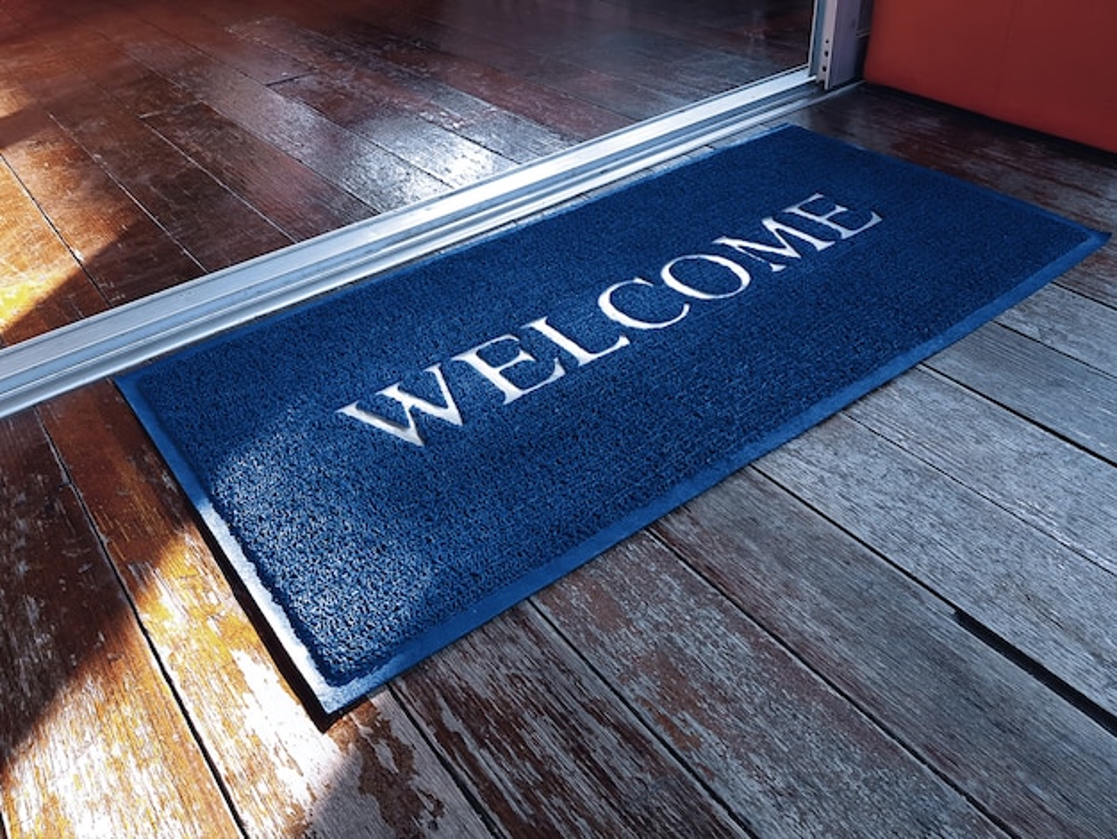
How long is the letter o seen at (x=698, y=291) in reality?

My estimate is 0.10 m.

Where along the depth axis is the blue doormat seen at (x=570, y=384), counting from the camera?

Maybe 1.57 m.

